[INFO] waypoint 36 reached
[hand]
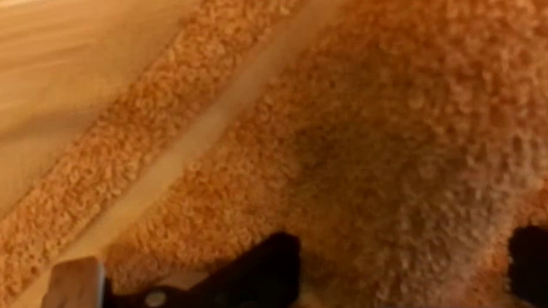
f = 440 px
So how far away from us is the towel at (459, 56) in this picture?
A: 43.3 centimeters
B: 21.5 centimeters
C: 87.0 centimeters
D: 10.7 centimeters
D: 10.7 centimeters
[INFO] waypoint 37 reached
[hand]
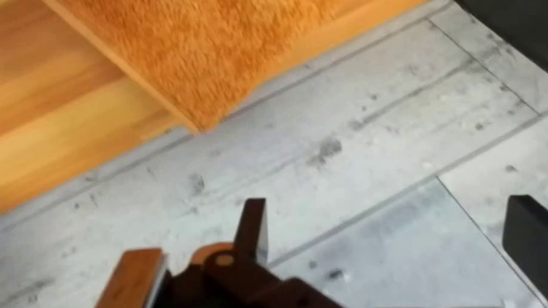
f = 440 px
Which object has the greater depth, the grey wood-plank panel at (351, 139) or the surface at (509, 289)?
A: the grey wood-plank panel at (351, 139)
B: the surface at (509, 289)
A: the grey wood-plank panel at (351, 139)
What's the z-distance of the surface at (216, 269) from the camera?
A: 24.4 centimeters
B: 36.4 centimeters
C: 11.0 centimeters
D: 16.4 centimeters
C: 11.0 centimeters
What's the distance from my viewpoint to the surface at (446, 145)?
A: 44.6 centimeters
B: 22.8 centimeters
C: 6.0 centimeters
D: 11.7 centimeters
B: 22.8 centimeters
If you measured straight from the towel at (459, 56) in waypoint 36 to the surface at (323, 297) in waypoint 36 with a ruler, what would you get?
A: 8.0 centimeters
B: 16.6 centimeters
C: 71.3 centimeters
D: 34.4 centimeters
A: 8.0 centimeters
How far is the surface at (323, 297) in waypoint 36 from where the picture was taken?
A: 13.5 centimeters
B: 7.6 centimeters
A: 13.5 centimeters
